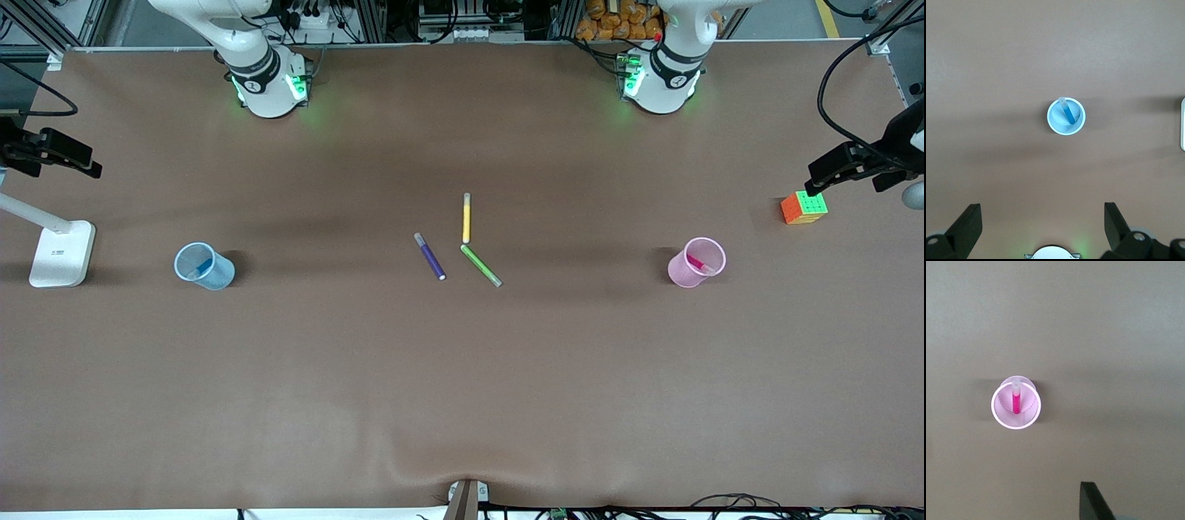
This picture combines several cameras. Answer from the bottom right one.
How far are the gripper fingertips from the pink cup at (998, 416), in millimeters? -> 372
